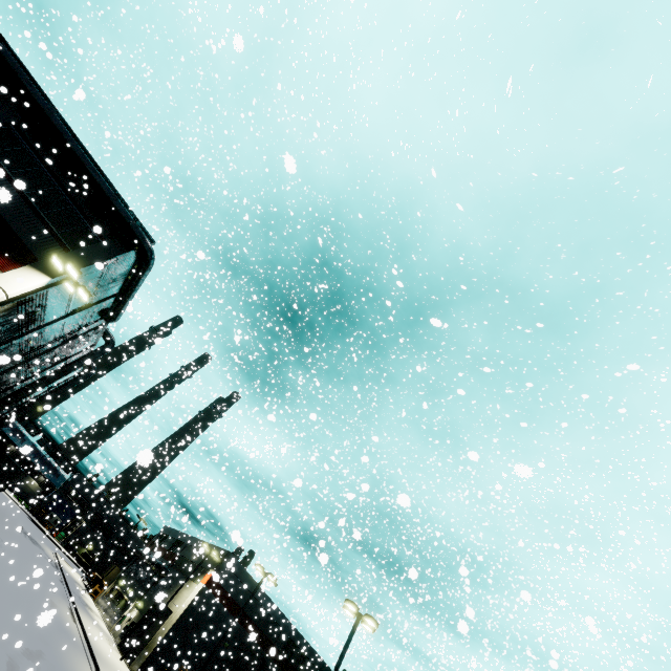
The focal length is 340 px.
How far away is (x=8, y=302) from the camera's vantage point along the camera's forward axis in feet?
47.8

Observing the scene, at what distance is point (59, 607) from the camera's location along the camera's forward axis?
88.1 feet

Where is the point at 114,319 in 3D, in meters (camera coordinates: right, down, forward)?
(-17.35, -1.28, 26.38)

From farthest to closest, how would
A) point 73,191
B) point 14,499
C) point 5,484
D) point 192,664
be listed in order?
point 14,499 → point 5,484 → point 192,664 → point 73,191

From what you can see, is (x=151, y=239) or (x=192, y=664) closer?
(x=151, y=239)

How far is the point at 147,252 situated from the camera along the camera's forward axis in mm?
19000

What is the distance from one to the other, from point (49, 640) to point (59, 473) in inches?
3120

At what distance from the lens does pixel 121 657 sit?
28.2m

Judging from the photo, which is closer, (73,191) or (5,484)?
(73,191)

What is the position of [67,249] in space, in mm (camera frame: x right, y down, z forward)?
(-13898, -4488, 17406)

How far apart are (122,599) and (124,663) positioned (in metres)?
15.2

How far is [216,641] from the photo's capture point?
108ft

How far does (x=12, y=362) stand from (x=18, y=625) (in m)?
17.4

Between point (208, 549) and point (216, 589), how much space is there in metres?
3.83

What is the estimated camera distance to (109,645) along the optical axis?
29.4 meters

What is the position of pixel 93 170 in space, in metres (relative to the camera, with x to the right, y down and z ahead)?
(-13.02, -8.90, 18.08)

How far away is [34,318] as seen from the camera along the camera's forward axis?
66.2ft

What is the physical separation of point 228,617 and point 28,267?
36.8 meters

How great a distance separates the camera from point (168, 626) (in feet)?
102

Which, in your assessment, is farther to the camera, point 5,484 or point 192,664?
point 5,484

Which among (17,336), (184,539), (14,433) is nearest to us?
(17,336)

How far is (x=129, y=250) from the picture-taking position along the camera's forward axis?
19.2 metres

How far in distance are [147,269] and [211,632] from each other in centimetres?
3537
